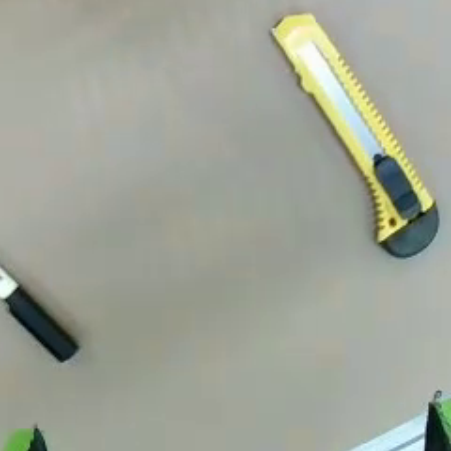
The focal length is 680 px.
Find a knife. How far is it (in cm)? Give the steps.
Position in the image: (357, 132)
Edges: (301, 14), (421, 251)
Size in the image = sqrt((421 - 301)^2 + (251 - 14)^2) = 266 px
Actual size: about 14.3 cm
Depth = focal length * actual size / size in the image = 680 * 14.3 / 266 = 36.6 cm
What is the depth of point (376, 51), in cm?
34.4
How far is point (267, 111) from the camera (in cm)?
35.1
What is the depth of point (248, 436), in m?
0.399
